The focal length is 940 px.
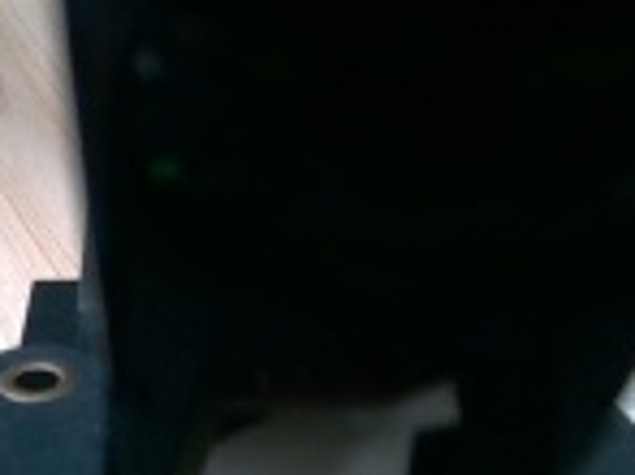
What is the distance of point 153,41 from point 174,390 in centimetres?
2.3

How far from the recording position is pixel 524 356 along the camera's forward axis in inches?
2.15

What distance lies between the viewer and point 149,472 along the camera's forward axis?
6.3 cm

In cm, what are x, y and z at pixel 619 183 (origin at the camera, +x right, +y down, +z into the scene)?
(1.4, -0.3, 4.8)

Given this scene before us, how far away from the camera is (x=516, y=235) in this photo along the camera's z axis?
4.9cm

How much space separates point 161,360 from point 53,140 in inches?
8.79

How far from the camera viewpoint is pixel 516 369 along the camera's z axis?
0.055 metres

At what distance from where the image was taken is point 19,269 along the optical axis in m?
0.240

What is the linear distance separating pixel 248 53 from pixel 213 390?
0.072 ft

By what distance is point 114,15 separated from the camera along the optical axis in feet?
0.132

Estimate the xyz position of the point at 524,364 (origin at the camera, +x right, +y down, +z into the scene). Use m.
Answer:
(0.011, 0.007, 0.055)

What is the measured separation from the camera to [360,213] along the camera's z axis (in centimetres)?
4.7

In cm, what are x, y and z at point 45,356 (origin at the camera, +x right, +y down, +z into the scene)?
(-2.3, 1.0, 7.9)

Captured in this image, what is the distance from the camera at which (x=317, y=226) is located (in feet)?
0.156

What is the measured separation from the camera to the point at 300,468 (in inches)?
2.37
